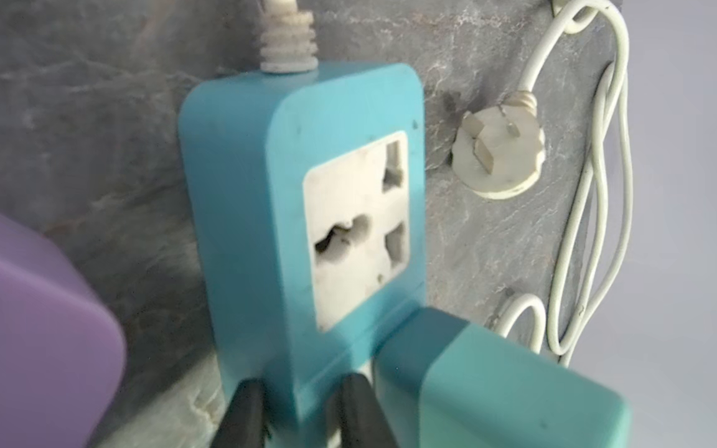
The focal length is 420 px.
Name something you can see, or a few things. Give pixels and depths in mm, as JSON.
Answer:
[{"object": "end socket", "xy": [360, 229], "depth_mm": 95}]

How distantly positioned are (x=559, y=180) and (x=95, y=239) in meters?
0.299

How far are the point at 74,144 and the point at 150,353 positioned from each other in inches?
1.89

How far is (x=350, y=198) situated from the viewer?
8.7cm

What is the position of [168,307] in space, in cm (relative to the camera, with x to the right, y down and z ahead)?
(-4.4, 1.8, 9.4)

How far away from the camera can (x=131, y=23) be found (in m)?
0.072

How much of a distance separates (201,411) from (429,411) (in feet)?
0.186

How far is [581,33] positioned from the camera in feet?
0.929

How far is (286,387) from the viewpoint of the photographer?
0.087 m

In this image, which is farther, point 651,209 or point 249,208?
point 651,209

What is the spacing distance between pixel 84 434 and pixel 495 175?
0.495 feet

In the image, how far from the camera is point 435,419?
98mm

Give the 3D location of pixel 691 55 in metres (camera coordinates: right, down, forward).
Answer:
(0.279, -0.138, 0.391)

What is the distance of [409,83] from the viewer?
9.5 cm

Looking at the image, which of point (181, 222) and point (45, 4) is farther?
point (181, 222)

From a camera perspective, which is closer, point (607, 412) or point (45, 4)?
point (45, 4)

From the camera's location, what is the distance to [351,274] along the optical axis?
9.2cm

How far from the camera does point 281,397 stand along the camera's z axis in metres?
0.090
